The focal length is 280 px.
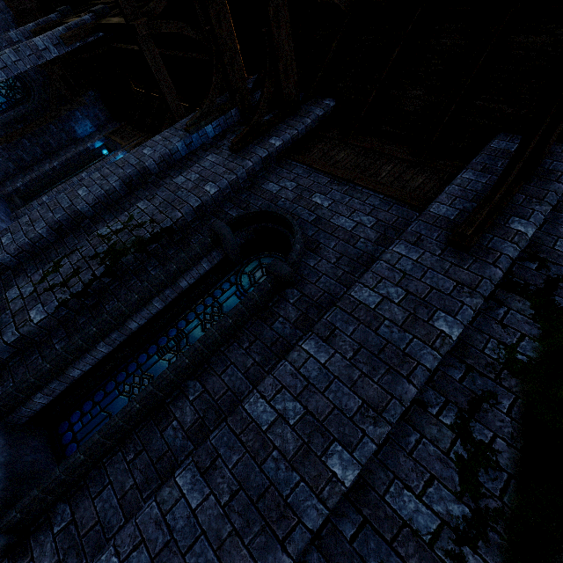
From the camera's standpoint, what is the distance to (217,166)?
4.90 meters

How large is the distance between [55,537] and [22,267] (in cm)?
427

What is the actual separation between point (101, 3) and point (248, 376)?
17.0m

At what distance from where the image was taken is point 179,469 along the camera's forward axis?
91.7 inches

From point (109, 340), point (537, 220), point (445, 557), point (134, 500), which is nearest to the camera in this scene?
point (445, 557)

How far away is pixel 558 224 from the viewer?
321 centimetres

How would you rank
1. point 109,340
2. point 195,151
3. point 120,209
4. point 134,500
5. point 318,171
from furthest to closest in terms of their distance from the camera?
point 195,151 → point 120,209 → point 318,171 → point 109,340 → point 134,500

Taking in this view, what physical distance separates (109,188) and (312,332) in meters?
4.95

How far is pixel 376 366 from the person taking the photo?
245cm

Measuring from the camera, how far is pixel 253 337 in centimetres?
318

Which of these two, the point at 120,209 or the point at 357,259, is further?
the point at 120,209

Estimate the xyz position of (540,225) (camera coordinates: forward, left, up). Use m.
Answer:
(3.25, -2.99, 0.64)

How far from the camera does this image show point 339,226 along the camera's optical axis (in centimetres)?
389

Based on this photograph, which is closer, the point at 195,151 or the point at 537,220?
the point at 537,220

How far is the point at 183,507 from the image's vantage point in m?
2.15

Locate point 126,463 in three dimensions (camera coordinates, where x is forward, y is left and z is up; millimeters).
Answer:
(2686, 1481, -1733)

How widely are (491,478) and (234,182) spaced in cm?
472

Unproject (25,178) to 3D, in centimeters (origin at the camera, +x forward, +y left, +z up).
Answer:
(1433, 1301, 526)

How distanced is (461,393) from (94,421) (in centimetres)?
406

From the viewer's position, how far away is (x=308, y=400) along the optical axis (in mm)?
2402

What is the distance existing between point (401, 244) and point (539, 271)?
1.40 m

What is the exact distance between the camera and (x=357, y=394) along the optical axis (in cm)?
235
